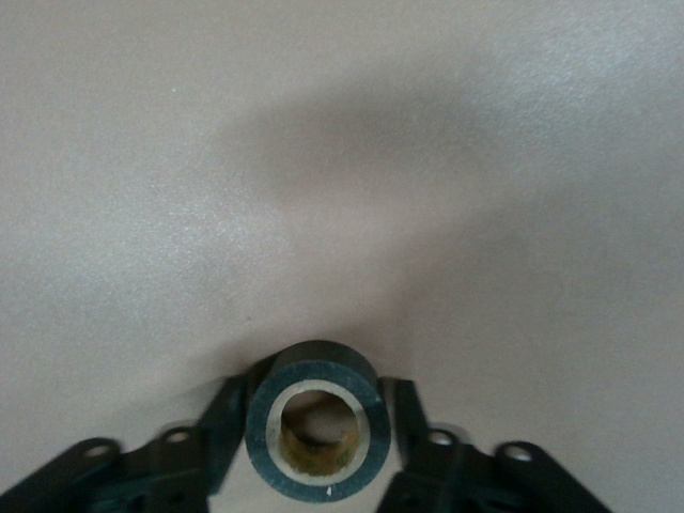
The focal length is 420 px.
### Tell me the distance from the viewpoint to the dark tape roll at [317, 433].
152 mm

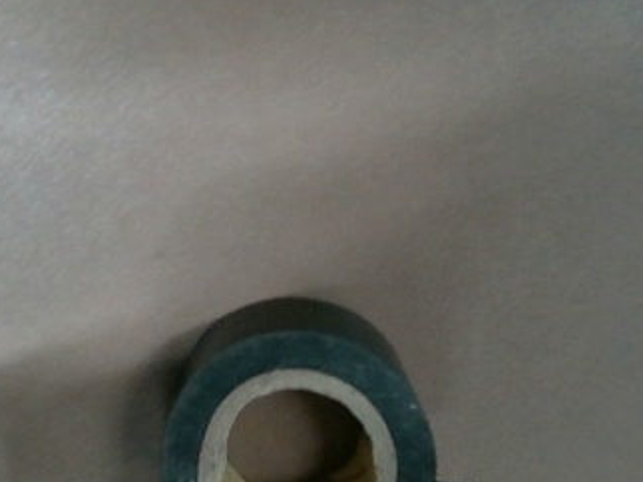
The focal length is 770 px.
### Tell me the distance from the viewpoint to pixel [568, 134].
140 mm

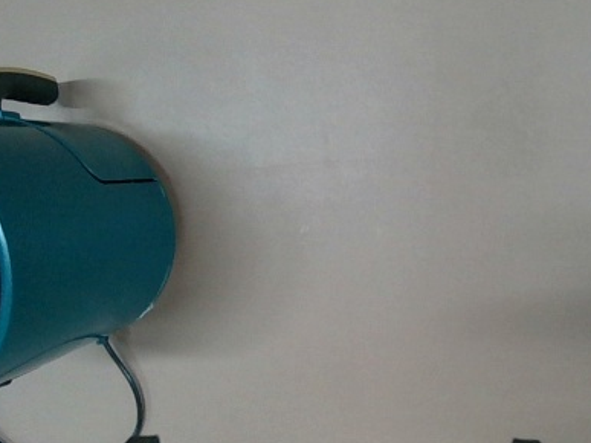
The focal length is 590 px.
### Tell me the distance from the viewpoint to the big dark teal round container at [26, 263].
430 mm

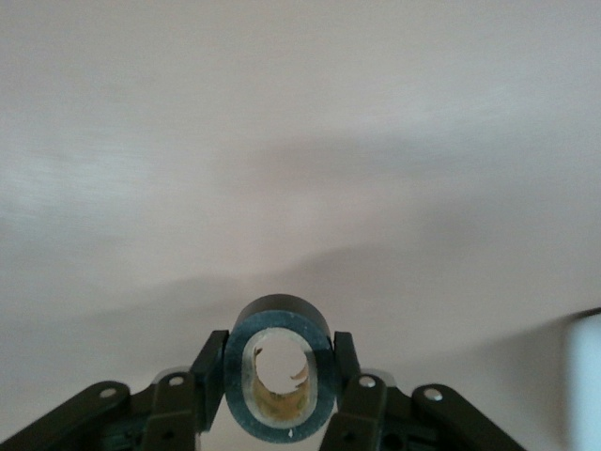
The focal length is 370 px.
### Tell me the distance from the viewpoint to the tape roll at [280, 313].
135 mm

